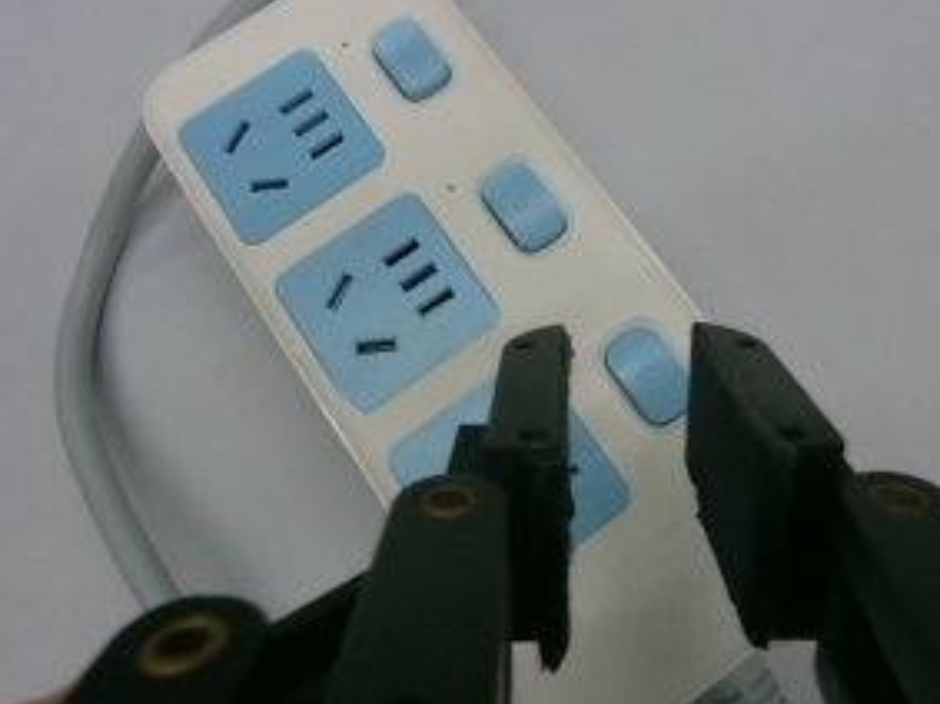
- Give me the longest visible dimension of the blue switch seen at (523, 204). Reply in plain English.
- Lengthwise, the blue switch seen at (523, 204) comes in at around 1.9 cm.
- What would you say the width of the blue switch seen at (523, 204) is? Reply in plain English.
- Width-wise, the blue switch seen at (523, 204) comes in at 1.2 cm.
